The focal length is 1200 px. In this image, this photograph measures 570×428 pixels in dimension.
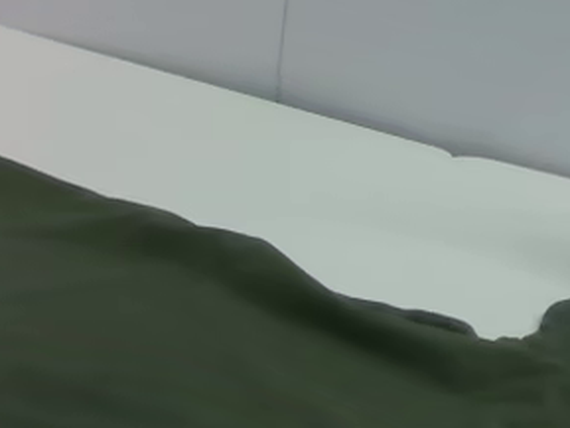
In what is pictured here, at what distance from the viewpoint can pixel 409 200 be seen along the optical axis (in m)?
0.846

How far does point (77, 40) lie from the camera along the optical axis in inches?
48.65

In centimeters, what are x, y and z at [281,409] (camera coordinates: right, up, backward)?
(-0.2, -8.3, -50.7)

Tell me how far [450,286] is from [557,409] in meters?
0.173

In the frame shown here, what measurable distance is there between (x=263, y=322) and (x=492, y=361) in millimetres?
116

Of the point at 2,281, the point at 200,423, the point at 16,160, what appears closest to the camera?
the point at 200,423

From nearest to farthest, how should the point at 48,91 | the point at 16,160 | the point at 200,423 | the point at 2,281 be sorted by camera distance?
the point at 200,423 → the point at 2,281 → the point at 16,160 → the point at 48,91

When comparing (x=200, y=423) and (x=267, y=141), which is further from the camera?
(x=267, y=141)

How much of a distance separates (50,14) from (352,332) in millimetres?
761

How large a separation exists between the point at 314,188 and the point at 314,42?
0.888ft

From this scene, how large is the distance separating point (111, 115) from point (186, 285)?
1.243 ft

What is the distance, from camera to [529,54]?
974 millimetres

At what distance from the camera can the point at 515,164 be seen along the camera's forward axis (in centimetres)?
99.3

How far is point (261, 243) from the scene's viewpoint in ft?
2.176

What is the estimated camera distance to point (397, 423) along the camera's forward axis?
0.505 meters

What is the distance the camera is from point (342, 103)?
1079 millimetres

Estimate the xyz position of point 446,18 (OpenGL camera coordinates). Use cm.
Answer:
(13.3, 16.0, -100.7)

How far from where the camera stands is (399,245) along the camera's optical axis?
747 mm

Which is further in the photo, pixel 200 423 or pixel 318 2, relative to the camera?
pixel 318 2

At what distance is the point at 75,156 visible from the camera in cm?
85.8

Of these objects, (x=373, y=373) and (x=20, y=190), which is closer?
(x=373, y=373)

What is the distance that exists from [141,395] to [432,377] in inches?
5.34

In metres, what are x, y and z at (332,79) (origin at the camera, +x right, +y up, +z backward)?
(0.042, 0.119, -1.080)
